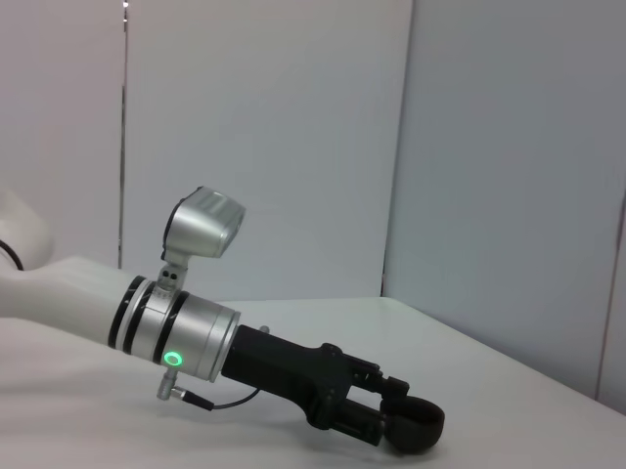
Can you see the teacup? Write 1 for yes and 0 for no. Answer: 1
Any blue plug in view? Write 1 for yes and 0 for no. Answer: 0
